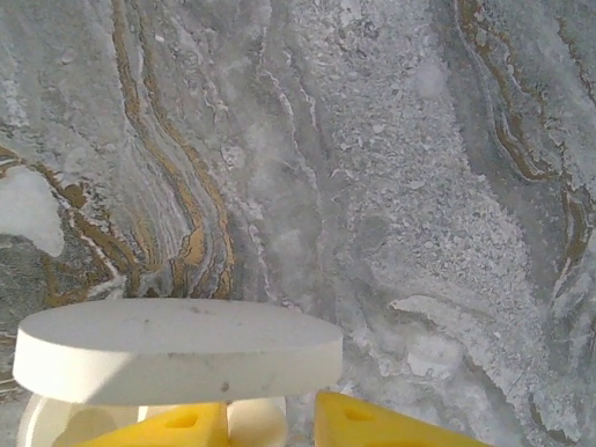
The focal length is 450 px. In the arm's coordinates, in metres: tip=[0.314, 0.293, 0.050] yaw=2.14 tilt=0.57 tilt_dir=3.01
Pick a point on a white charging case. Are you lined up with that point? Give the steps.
White charging case: at (179, 350)
Spot straight below the gripper: (266, 411)
Error right in the picture ≈ -0.023 m
Error up in the picture ≈ 0.020 m
Picture right, in the arm's axes = (cos(yaw), sin(yaw)) = (cos(2.14), sin(2.14)) = (-0.539, 0.842)
Picture up, in the arm's axes = (-sin(yaw), cos(yaw)) = (-0.842, -0.539)
Move = error right * picture right + error up * picture up = -0.023 * (-0.539, 0.842) + 0.020 * (-0.842, -0.539) = (-0.004, -0.030) m
Target = tip + move = (0.314, 0.293) + (-0.004, -0.030) = (0.310, 0.263) m
Length of the move = sqrt((-0.004)^2 + (-0.030)^2) = 0.030 m
Lined up (within 0.02 m)? 0.030 >= 0.02, so no
